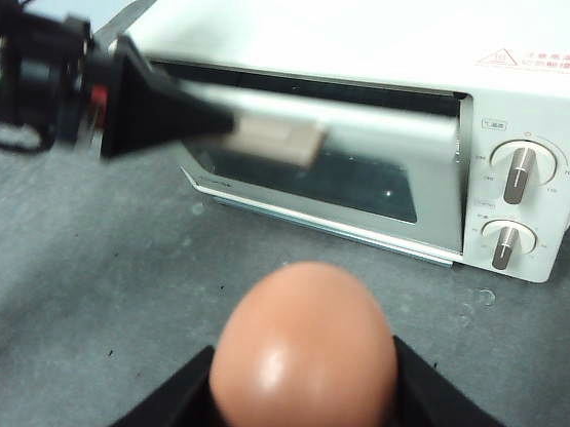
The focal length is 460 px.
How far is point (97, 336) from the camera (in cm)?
46.5
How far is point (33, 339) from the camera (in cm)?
48.1
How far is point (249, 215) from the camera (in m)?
0.516
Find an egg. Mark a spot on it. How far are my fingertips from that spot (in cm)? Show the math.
Where the fingertips would meet: pixel (303, 356), depth: about 12.3 cm
Egg: pixel (304, 370), depth: about 8.6 cm
Ahead = object depth - fingertip depth = 8.6 - 12.3 = -3.7 cm
Right of the fingertips: about 0.0 cm
Down from the fingertips: about -0.6 cm
Distance = sqrt(ahead^2 + right^2 + down^2) = sqrt((-3.7)^2 + 0.0^2 + (-0.6)^2) = 3.7 cm
